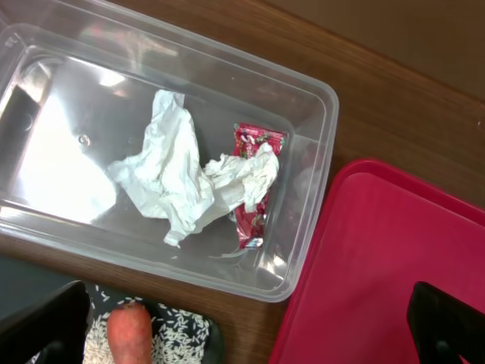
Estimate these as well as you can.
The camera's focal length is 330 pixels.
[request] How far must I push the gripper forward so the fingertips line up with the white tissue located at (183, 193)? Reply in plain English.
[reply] 7.8 in or so.
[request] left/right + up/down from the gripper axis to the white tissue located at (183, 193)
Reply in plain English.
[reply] Go 2.5 in left and 2.8 in down.
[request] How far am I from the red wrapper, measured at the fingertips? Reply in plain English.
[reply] The gap is 10.4 in.
